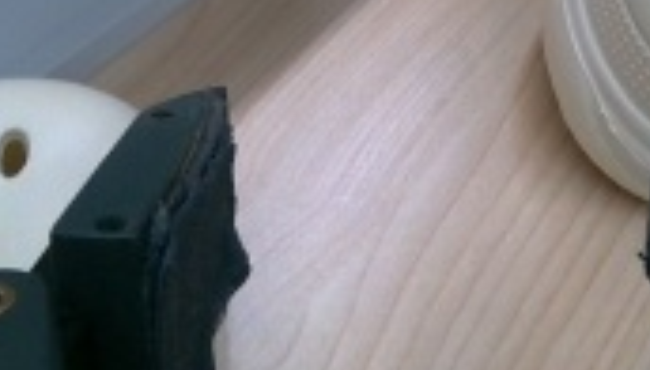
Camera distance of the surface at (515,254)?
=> 22.7 centimeters
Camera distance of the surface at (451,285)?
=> 22.1 centimeters
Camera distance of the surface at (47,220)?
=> 14.7 centimeters
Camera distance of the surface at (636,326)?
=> 22.0 centimeters
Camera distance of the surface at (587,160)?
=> 24.4 centimeters
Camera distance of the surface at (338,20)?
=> 26.1 centimeters
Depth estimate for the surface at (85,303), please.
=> 7.6 centimeters
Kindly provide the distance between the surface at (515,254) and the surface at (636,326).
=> 3.7 centimeters
